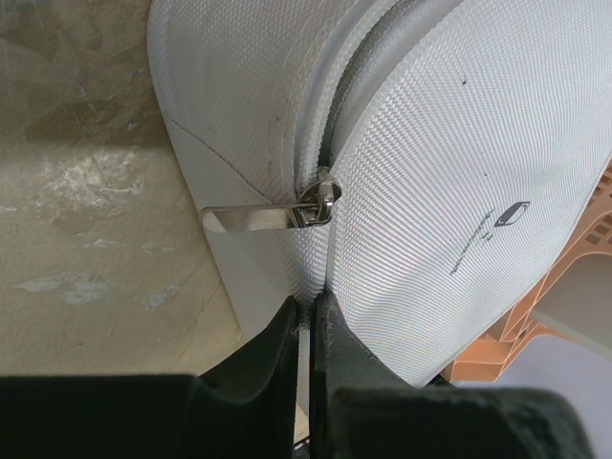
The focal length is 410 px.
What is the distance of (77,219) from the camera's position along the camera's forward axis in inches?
6.29

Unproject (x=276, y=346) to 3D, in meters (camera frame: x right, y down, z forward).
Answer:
(-0.007, 0.027, 0.095)

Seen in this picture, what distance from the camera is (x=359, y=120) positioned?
0.10 m

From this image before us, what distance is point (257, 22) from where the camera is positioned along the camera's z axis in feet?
0.35

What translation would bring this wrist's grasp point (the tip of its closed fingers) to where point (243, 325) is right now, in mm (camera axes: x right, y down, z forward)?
(-37, 26, 78)

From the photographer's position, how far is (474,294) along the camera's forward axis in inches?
8.82

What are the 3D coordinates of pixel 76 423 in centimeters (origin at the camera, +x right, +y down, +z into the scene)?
(-1.8, 1.5, 3.2)

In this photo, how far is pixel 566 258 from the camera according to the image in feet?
1.55

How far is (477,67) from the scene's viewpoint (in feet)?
0.38

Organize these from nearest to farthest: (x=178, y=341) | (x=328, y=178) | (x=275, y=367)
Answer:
(x=275, y=367) → (x=328, y=178) → (x=178, y=341)

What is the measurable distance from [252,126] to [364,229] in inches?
1.80

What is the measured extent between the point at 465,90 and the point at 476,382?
2.040 feet

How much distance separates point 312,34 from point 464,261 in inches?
5.25

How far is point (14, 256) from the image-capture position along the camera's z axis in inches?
6.01

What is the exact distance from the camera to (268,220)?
11.0cm

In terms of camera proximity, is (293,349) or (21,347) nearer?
(293,349)

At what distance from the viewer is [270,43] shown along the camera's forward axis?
104 millimetres

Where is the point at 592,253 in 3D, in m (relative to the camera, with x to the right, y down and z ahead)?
(0.349, 0.030, 0.473)

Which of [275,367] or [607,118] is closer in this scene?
[275,367]

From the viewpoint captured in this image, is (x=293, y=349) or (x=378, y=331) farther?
(x=378, y=331)

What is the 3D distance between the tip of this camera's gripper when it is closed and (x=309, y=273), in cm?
2.5

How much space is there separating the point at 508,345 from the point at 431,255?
464 millimetres

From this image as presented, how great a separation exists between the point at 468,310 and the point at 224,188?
16.2 cm

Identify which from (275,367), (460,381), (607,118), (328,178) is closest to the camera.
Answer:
(275,367)

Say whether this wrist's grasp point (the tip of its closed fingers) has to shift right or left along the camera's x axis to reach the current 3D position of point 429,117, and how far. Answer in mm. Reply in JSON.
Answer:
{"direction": "right", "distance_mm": 33}

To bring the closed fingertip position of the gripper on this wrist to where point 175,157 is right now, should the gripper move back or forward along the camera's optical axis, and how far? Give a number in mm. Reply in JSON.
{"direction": "forward", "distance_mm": 22}

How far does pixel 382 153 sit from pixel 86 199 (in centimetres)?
11.1
